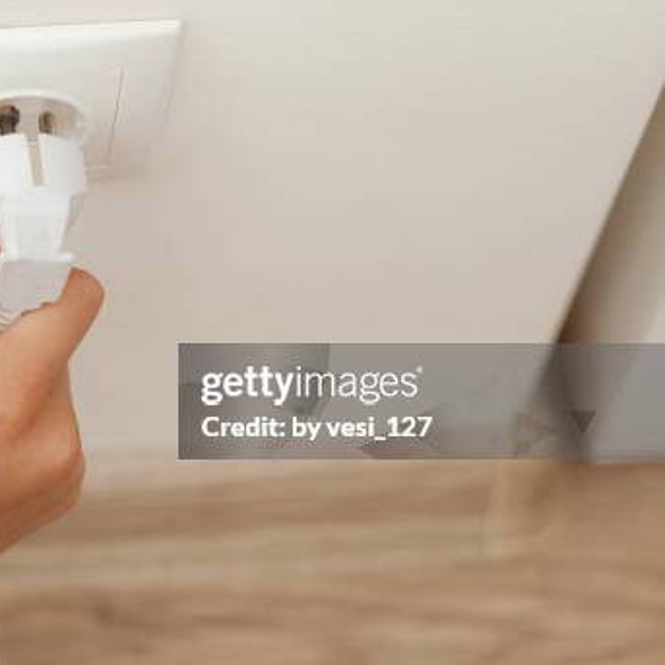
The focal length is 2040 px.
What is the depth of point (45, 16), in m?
0.624
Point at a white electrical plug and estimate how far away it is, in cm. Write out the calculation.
Location: (22, 218)
Endpoints: (16, 318), (26, 134)
Apparent size = sqrt((26 - 16)^2 + (318 - 134)^2) = 184 px
True size ≈ 5.6 cm
Depth = focal length * true size / apparent size = 2040 * 5.6 / 184 = 62.1 cm
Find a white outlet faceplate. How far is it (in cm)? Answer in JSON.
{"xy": [8, 66], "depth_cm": 63.1}
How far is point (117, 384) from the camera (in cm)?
82.8
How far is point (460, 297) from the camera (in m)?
0.800
